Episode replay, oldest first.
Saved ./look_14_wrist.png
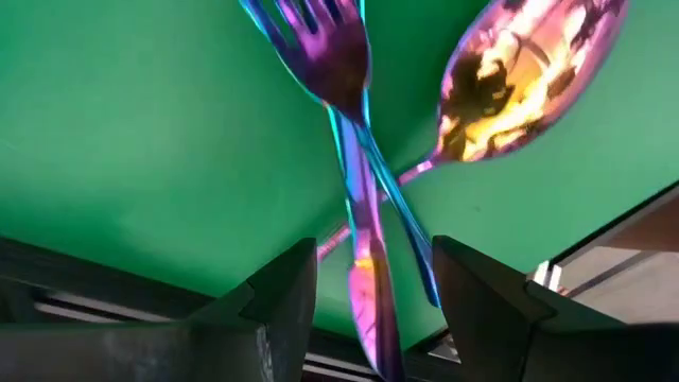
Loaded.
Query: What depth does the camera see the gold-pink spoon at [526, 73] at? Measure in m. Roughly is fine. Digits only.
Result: 0.11
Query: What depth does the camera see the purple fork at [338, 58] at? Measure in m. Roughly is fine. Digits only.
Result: 0.10
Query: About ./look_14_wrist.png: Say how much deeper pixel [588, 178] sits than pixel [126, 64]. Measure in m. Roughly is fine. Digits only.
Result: 0.04
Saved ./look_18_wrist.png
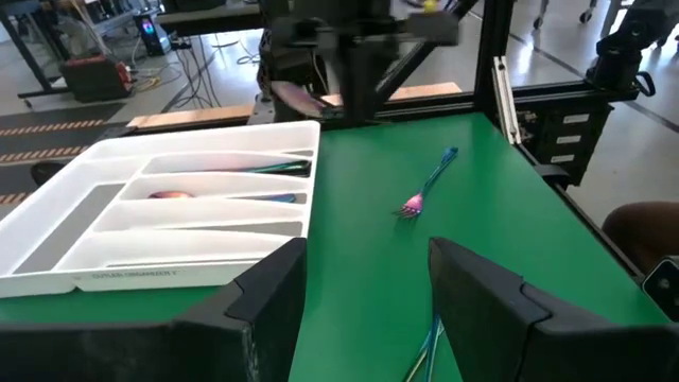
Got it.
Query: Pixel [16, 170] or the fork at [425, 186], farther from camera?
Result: pixel [16, 170]
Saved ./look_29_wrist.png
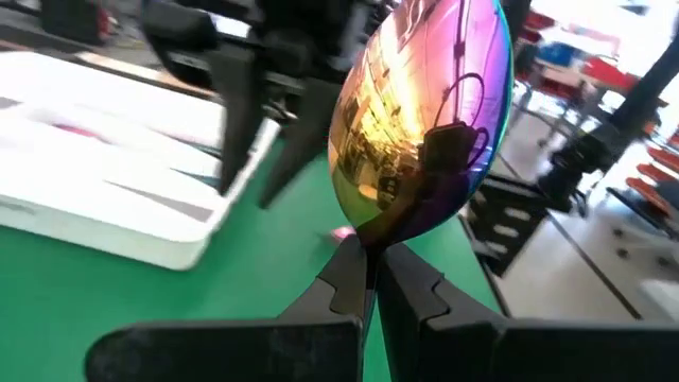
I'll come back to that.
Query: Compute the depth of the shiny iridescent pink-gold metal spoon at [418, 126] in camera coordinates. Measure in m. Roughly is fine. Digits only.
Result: 0.08
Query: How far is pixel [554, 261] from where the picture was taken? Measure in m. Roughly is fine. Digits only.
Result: 2.31
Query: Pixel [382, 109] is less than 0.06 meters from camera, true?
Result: no
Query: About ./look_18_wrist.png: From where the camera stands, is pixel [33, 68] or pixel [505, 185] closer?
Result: pixel [505, 185]
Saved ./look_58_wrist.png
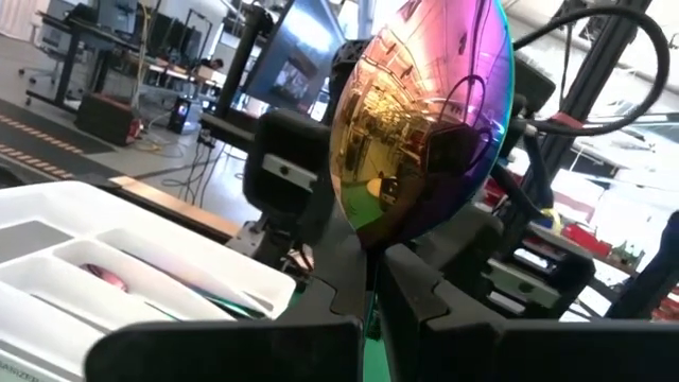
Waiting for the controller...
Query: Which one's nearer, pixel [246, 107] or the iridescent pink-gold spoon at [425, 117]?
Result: iridescent pink-gold spoon at [425, 117]
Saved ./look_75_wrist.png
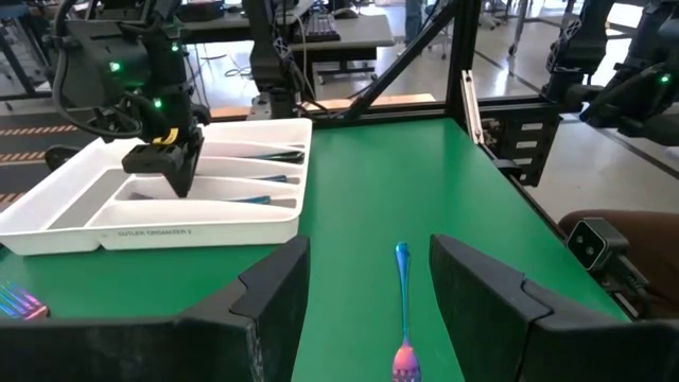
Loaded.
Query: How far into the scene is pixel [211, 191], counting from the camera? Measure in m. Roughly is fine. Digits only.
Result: 0.51
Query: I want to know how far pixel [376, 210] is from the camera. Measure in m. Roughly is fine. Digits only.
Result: 0.49
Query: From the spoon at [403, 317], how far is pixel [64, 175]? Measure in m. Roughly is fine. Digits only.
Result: 0.55
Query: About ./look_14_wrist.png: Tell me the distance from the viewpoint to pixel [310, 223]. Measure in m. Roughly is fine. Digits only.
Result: 0.16
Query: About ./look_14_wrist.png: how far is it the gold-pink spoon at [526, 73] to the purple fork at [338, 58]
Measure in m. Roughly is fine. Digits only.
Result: 0.06
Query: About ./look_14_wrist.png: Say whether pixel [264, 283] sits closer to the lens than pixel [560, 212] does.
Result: yes
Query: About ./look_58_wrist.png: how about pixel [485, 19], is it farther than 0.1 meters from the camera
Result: no
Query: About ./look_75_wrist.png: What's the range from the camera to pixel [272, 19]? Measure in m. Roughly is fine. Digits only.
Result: 0.61
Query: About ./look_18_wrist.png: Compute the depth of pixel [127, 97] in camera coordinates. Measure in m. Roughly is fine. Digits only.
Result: 3.44
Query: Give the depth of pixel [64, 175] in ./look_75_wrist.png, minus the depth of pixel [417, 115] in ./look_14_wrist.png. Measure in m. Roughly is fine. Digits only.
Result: 0.40
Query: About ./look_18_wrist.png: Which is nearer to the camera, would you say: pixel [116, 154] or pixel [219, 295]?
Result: pixel [219, 295]
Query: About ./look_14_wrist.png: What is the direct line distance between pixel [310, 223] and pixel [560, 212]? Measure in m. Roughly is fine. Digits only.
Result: 0.12
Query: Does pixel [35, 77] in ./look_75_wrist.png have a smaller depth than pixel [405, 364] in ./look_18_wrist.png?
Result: no
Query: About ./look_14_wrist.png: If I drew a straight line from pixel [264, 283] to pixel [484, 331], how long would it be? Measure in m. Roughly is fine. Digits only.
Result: 0.05
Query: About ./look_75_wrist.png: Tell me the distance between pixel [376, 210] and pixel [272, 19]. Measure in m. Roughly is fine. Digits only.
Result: 0.40
